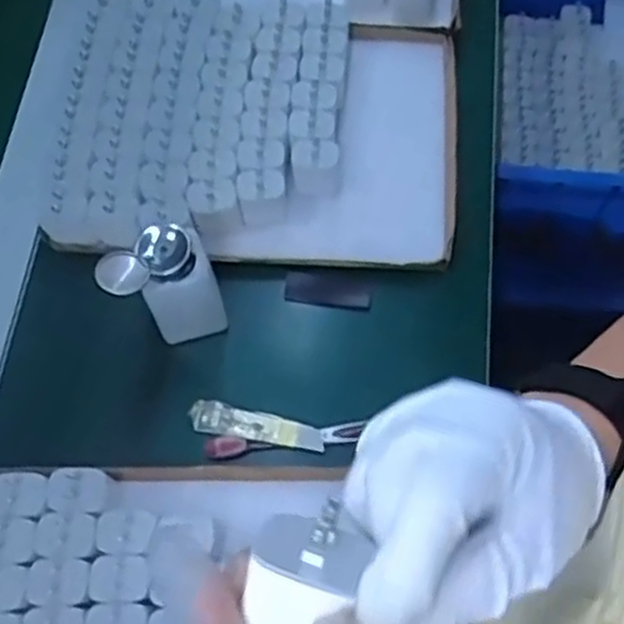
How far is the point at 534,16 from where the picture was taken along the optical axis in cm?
101.4

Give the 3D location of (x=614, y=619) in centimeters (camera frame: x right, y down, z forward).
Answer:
(11.1, 11.0, 28.1)

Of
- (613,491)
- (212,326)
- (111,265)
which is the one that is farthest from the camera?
(212,326)

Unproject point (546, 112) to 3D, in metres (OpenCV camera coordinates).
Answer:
(0.301, -0.256, 0.955)

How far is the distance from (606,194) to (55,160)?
1.887ft

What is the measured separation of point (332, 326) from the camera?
66.3cm

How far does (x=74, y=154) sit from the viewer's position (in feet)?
2.12

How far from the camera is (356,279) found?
669 millimetres

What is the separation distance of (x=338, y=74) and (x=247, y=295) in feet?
0.70

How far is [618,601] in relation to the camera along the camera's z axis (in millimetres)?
284

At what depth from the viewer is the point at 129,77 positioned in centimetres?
67.1

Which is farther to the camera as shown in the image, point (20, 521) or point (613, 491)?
point (20, 521)

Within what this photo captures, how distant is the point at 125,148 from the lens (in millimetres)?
650

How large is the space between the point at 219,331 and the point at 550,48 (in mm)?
633

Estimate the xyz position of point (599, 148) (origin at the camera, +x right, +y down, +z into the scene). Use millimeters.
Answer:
(366, -209, 947)

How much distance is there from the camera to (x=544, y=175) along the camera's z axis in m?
0.81

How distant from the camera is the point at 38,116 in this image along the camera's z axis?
0.65m

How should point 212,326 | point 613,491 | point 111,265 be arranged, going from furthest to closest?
point 212,326 > point 111,265 > point 613,491

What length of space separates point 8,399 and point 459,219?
0.41 meters

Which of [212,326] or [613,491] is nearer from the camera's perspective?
[613,491]

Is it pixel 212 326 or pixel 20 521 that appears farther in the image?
pixel 212 326

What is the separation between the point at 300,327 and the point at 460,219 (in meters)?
0.17

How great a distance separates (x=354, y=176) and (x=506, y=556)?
1.664 feet
